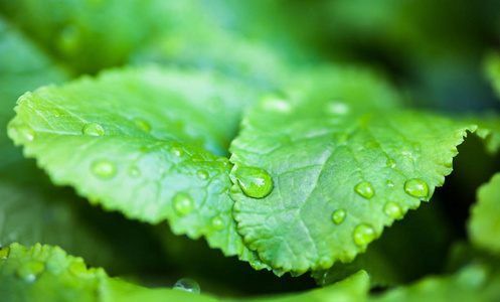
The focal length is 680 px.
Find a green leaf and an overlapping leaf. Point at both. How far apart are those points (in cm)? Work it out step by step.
Green leaf: at (337, 168), depth ≈ 9.6 cm
Overlapping leaf: at (142, 146), depth ≈ 9.2 cm
Gap across the image ≈ 2.7 cm
Depth gap = 9.6 - 9.2 = 0.4 cm
Distance = √(gap across the image² + depth gap²) = √(2.7² + 0.4²) = 2.7 cm
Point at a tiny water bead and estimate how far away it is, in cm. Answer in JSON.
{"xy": [254, 181], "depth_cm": 9.4}
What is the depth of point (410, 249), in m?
0.113
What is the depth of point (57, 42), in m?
0.125
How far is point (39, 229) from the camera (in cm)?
10.8
